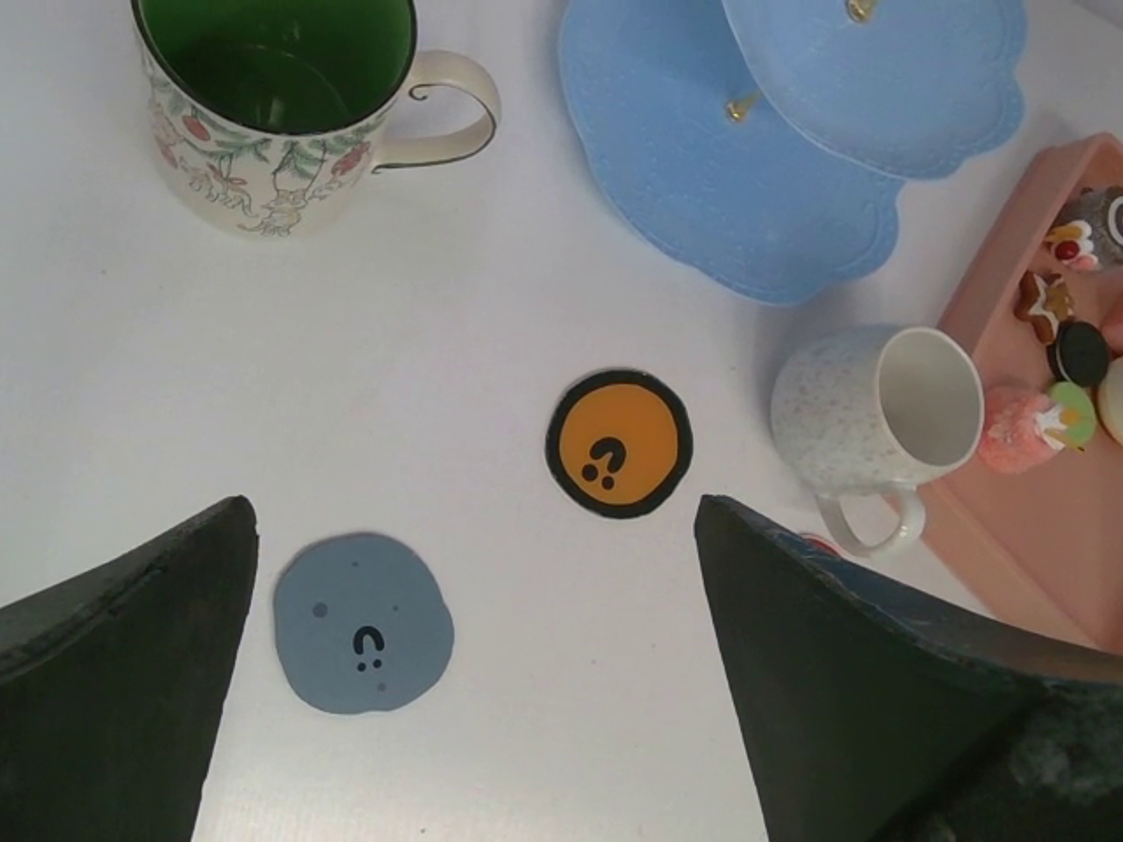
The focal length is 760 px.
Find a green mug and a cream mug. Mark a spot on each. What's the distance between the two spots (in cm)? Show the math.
Green mug: at (272, 106), depth ≈ 37.4 cm
Cream mug: at (878, 413), depth ≈ 37.6 cm
Offset in the image plane ≈ 34.0 cm
Depth offset = 37.6 - 37.4 = 0.2 cm
Distance = √(offset in the image plane² + depth offset²) = √(34.0² + 0.2²) = 34.0 cm
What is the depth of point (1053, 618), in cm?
46.3
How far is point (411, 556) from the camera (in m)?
0.376
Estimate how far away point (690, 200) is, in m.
0.454
